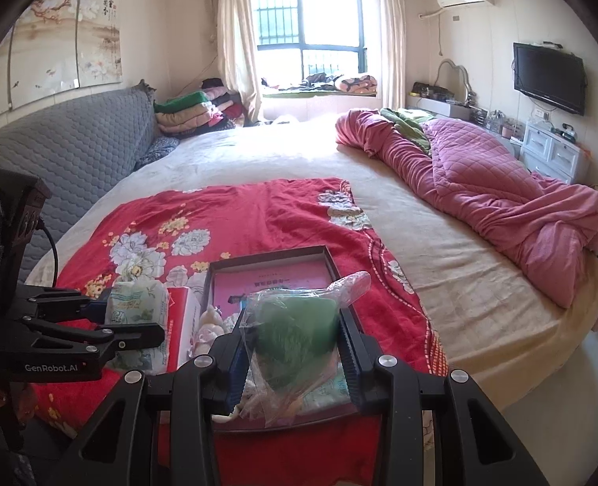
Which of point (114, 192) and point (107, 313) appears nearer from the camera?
point (107, 313)

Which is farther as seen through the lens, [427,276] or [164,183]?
[164,183]

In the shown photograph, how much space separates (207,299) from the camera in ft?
1.242

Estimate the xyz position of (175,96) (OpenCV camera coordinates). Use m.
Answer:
(-1.384, -1.666, 2.119)

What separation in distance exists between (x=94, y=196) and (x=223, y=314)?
108.8cm

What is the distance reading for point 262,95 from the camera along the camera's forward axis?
233.3 centimetres

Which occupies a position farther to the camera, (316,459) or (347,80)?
(347,80)

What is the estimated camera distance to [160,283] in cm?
16.5

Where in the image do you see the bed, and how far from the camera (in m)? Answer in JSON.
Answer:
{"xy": [441, 258], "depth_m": 0.450}

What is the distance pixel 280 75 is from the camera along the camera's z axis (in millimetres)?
2881

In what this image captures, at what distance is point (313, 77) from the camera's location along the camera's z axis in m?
2.885

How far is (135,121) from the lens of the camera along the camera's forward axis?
4.106 ft

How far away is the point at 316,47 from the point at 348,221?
3.490 m

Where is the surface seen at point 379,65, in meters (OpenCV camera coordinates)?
(0.970, -2.151, 2.246)

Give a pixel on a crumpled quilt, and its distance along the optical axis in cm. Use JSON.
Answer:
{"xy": [500, 191], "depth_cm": 51.8}

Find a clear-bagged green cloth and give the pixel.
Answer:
[297,329]

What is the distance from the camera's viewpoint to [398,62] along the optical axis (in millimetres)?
2150

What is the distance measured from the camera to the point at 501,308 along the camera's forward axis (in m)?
0.329

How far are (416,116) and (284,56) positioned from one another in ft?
8.820

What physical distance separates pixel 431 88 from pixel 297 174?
2.877 m
